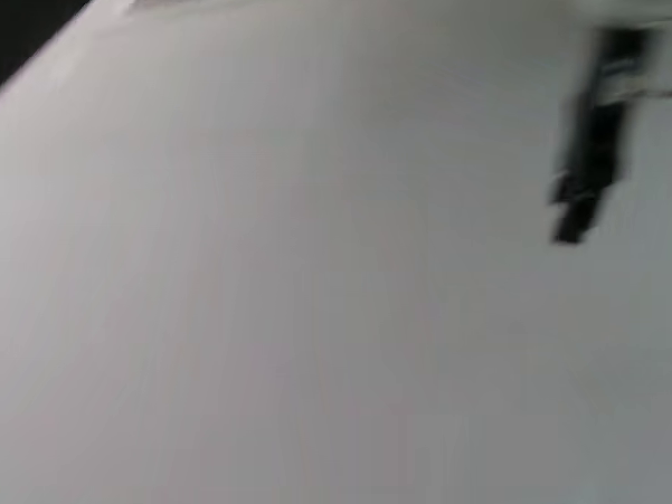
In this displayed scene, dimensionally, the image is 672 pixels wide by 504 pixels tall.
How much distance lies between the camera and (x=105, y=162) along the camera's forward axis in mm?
753

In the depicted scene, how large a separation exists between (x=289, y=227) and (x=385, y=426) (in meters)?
0.216

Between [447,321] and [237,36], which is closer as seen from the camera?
[447,321]

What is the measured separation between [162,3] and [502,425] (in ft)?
2.513

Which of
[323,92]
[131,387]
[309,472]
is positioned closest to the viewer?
[309,472]

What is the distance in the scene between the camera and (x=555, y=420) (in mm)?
404

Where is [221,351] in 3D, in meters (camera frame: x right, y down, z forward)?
(-0.088, 0.077, 0.523)

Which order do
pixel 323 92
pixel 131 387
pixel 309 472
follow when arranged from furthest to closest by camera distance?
pixel 323 92 > pixel 131 387 > pixel 309 472

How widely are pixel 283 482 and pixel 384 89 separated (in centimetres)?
40.1

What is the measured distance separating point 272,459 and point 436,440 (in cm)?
10.8

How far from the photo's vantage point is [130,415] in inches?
20.65

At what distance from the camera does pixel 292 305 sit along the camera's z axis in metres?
0.526

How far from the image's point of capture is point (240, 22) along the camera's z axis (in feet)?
2.765

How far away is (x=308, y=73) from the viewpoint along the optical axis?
0.738 metres

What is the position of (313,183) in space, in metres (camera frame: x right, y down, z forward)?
(-0.020, -0.062, 0.617)

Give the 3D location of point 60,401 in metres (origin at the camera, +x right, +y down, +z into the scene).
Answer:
(-0.225, 0.123, 0.561)

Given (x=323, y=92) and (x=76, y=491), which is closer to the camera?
(x=76, y=491)

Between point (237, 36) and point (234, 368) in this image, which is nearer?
point (234, 368)

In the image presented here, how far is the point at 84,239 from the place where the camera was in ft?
2.214

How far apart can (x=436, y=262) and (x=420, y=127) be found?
16.4cm

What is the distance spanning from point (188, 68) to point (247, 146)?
0.195 metres

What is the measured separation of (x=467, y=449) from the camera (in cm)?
41.1

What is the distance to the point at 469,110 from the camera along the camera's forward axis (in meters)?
0.615
